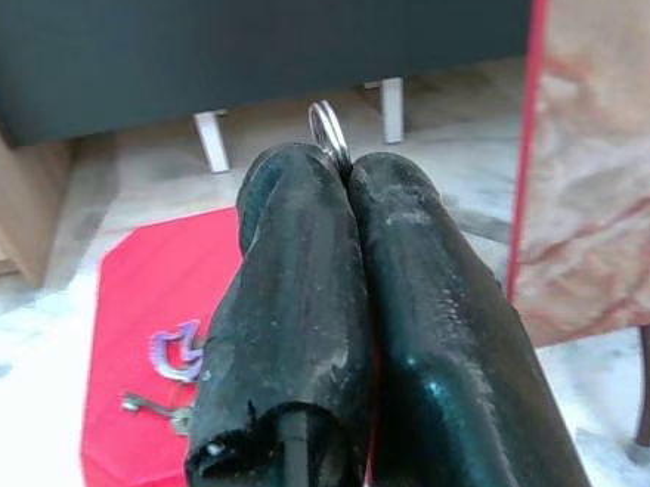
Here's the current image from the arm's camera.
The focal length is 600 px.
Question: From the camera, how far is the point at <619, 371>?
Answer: 912 millimeters

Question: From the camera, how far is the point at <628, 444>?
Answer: 836 millimeters

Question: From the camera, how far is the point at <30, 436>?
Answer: 919 millimeters

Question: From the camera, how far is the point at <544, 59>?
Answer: 434 millimeters

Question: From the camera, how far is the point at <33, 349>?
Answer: 1034 millimeters

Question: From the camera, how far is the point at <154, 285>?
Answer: 511 millimeters

